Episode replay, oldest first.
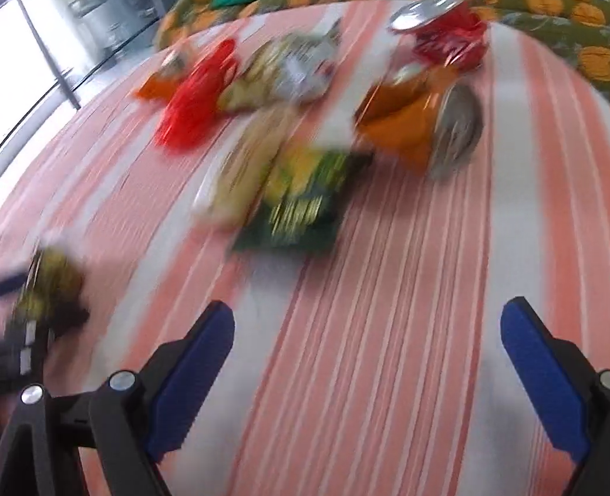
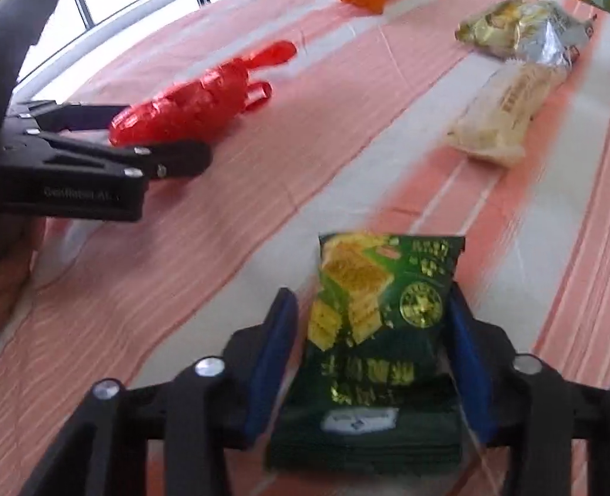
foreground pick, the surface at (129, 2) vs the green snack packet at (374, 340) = the green snack packet at (374, 340)
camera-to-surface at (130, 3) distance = 224.6 centimeters
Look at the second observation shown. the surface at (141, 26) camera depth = 210.1 centimeters
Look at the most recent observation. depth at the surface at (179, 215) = 17.0 centimeters
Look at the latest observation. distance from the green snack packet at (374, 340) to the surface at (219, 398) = 4.7 centimeters
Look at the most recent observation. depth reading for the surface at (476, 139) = 13.8 centimeters
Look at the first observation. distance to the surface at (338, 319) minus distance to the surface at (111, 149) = -16.4 centimeters
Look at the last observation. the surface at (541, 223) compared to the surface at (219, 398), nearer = the surface at (219, 398)
